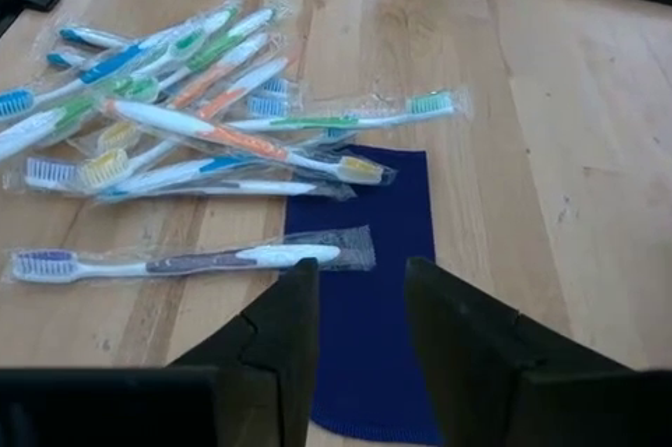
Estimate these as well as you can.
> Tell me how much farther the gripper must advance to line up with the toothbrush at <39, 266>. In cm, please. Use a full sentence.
Projected onto the approach axis, the distance from the fingertips to the toothbrush at <39, 266> comes to 11.3 cm.
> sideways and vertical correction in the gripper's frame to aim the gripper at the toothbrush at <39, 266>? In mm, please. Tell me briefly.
Shift 157 mm to the left and 62 mm down.
